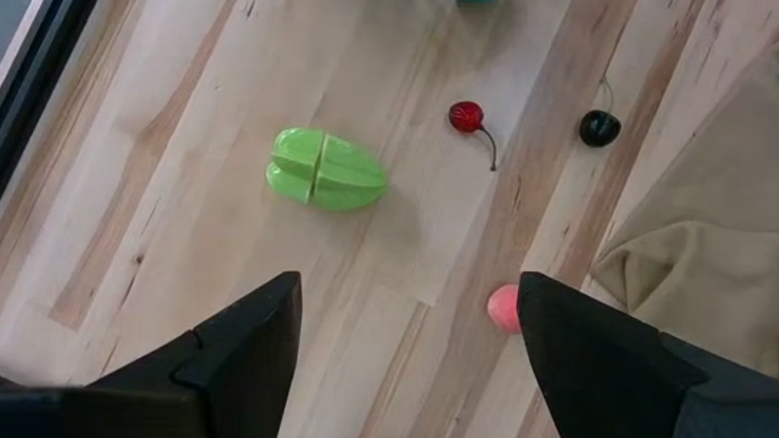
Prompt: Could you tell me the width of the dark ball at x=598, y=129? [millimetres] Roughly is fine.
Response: ~26 millimetres.

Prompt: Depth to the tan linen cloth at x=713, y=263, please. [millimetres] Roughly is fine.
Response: ~307 millimetres.

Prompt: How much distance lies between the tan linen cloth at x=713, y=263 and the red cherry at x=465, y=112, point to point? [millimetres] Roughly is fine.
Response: ~194 millimetres.

